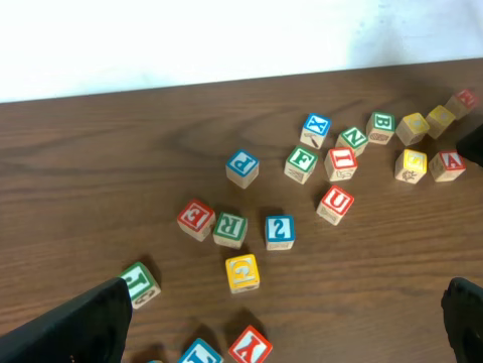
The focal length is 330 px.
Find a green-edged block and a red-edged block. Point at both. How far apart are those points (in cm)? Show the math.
Green-edged block: pixel (231, 223), depth ≈ 35.3 cm
Red-edged block: pixel (195, 220), depth ≈ 35.0 cm
Gap across the image ≈ 3.9 cm
Depth gap = 35.3 − 35.0 = 0.3 cm
Distance = √(gap across the image² + depth gap²) = √(3.9² + 0.3²) = 3.9 cm
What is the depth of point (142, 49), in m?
0.417
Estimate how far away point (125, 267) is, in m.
0.349
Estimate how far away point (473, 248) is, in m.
0.400
